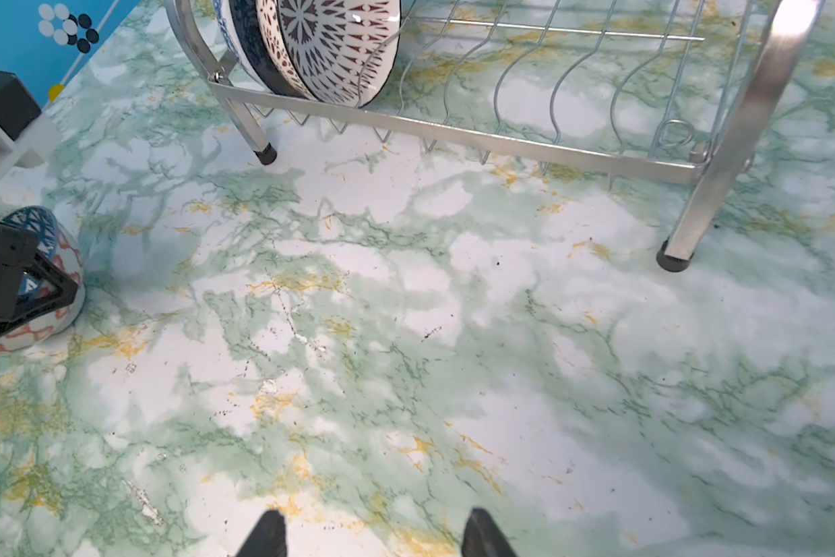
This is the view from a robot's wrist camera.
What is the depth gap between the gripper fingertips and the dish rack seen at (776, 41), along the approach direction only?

Looks like 11.5cm.

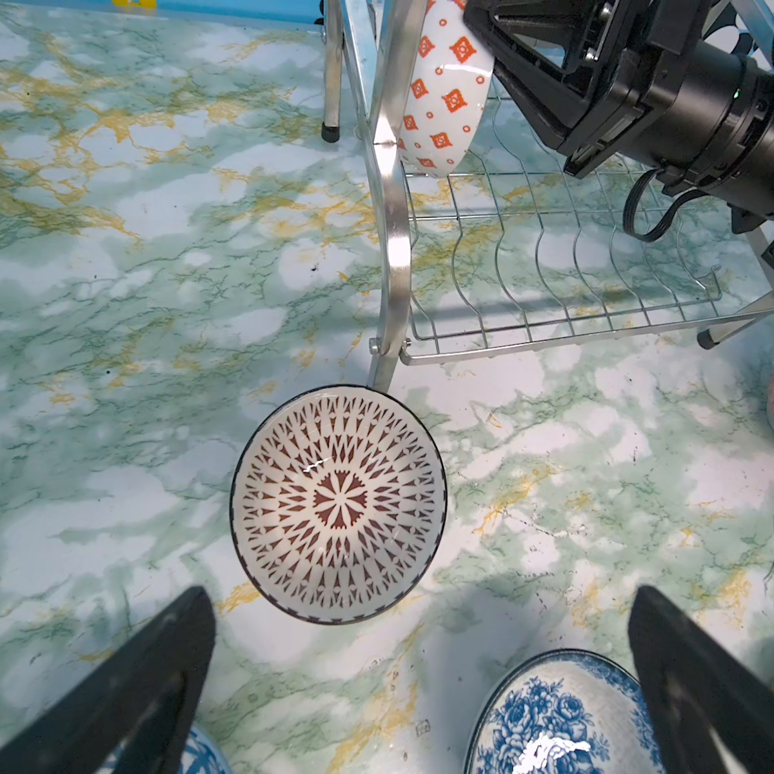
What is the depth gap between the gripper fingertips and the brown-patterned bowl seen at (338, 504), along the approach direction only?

Looks like 14.5cm.

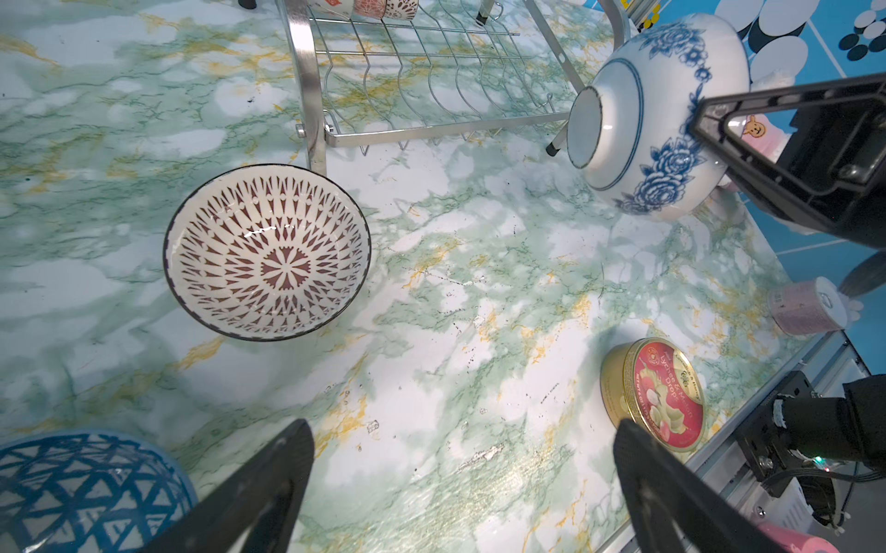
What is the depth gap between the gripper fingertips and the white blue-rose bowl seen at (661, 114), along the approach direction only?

Looks like 11.9cm.

